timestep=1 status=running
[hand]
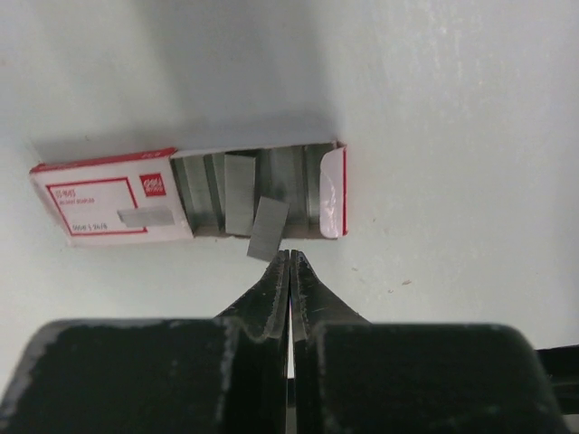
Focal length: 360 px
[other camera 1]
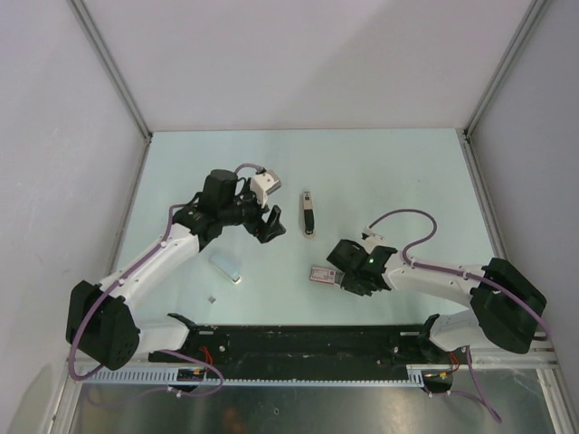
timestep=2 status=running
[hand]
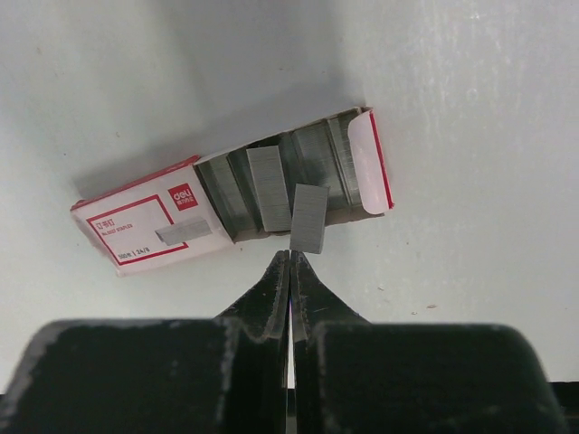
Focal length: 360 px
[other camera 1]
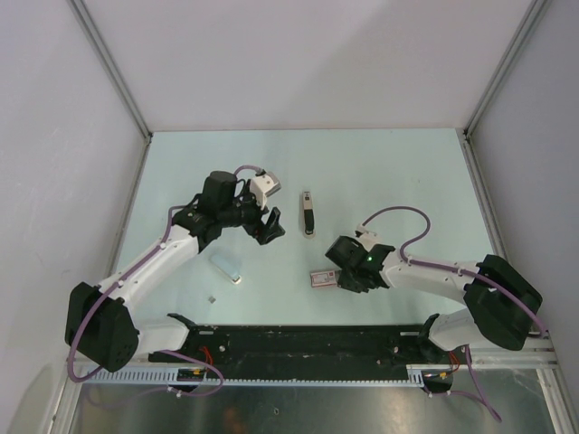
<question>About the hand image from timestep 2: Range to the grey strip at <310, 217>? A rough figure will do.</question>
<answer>14 centimeters.</answer>
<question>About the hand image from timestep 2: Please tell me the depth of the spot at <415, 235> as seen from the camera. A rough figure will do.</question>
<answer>15 centimeters.</answer>
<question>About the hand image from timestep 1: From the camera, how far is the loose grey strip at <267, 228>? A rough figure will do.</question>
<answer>15 centimeters.</answer>
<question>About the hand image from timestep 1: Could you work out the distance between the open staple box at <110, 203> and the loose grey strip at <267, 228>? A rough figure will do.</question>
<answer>7 centimeters.</answer>
